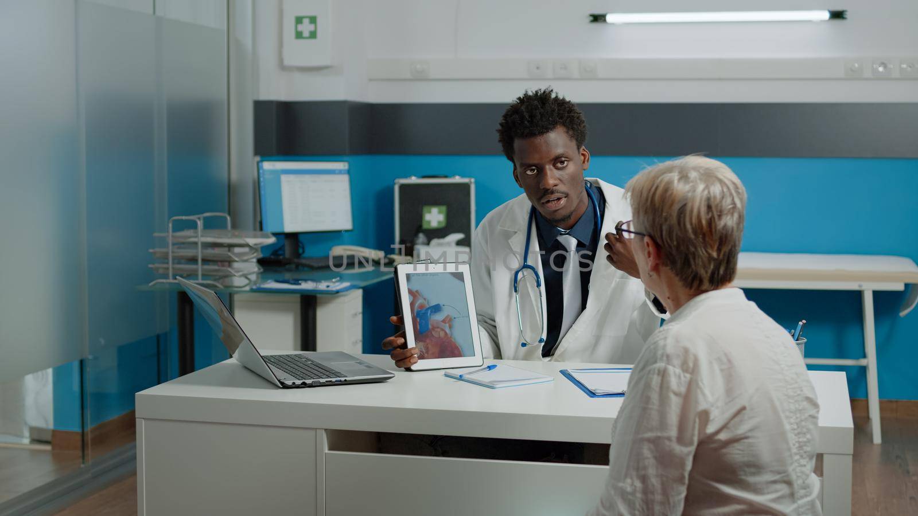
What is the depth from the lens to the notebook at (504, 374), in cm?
159.6
